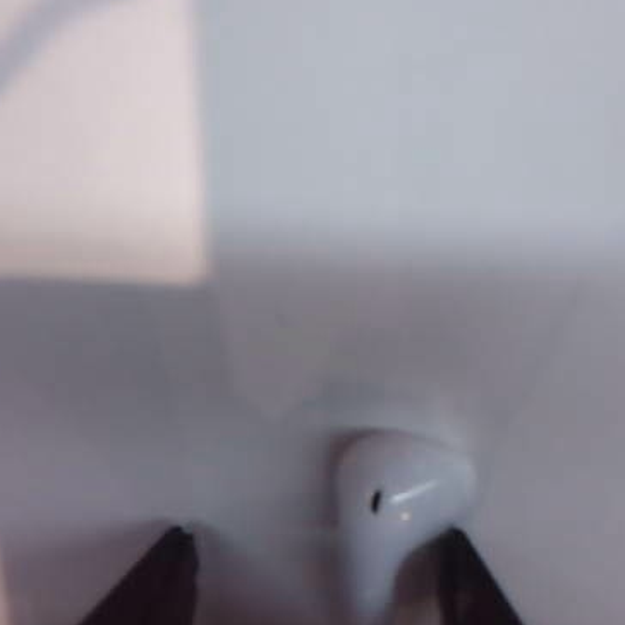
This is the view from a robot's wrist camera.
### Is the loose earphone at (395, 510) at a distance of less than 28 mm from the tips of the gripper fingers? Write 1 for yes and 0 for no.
1

